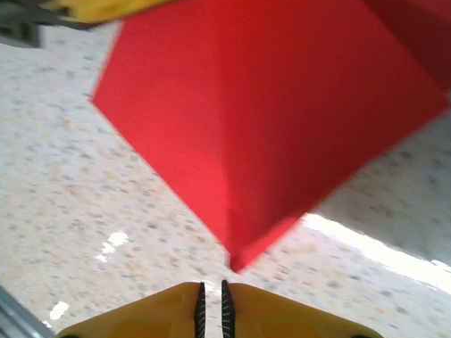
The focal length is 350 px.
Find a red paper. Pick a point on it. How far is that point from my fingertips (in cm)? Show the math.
Where the fingertips would meet: at (213, 299), depth ≈ 9.3 cm
Red paper: at (255, 89), depth ≈ 10.8 cm
Forward = object depth - fingertip depth = 10.8 - 9.3 = 1.5 cm
Right of the fingertips ≈ 1.3 cm
Down from the fingertips ≈ -5.9 cm
Distance = √(forward² + right² + down²) = √(1.5² + 1.3² + (-5.9)²) = 6.2 cm
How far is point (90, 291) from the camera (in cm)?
20.3
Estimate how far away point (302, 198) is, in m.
0.110
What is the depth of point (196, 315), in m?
0.074
